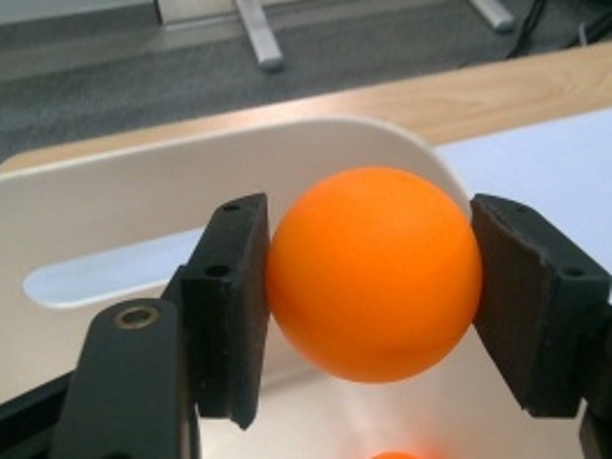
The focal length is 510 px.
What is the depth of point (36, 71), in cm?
140.3
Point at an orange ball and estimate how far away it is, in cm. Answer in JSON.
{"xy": [373, 273], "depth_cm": 9.6}
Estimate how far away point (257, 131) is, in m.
0.15
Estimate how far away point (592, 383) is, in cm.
8.2
